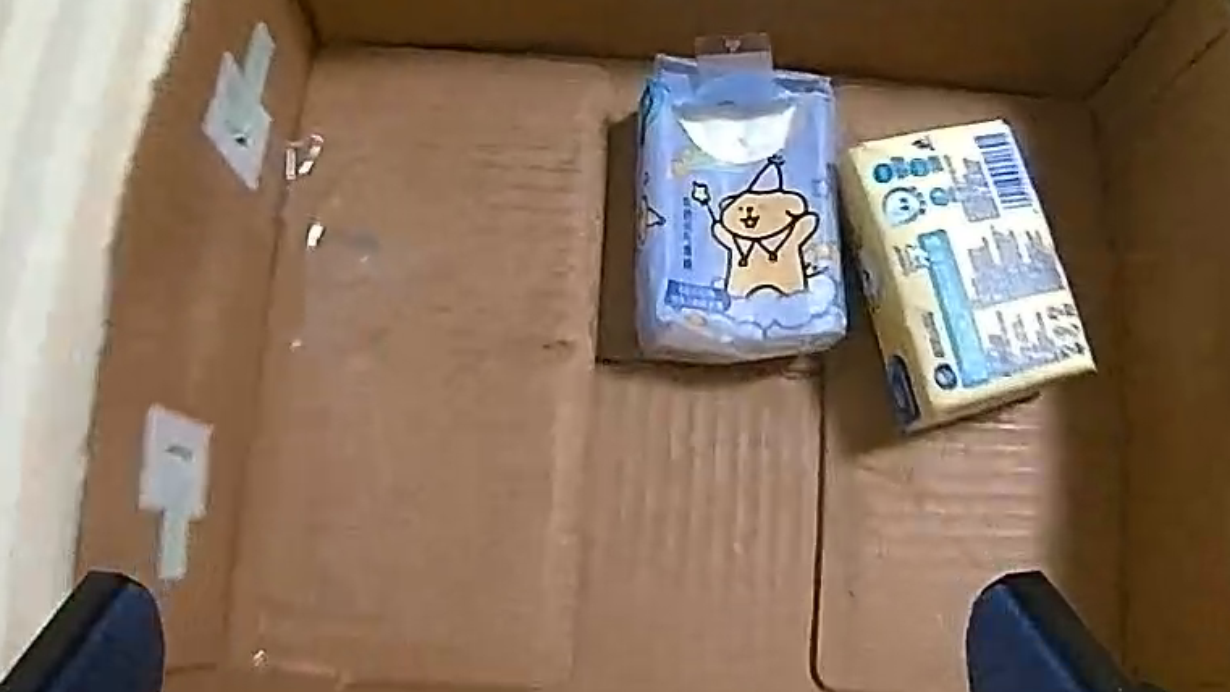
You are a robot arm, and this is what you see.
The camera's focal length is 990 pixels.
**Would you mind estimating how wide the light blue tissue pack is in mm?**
Maybe 68mm.

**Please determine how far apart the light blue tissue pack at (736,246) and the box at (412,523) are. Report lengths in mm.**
roughly 142mm

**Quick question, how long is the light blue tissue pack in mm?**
It measures roughly 105mm.

